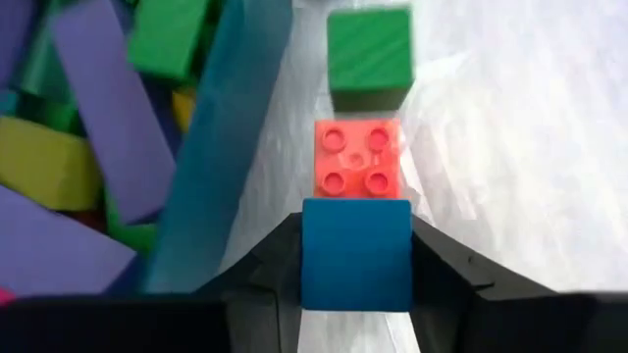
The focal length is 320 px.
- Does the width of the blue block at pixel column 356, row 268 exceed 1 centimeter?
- Yep.
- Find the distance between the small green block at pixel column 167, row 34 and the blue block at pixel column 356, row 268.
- 8.7 centimeters.
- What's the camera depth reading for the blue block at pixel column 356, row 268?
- 8.3 centimeters.
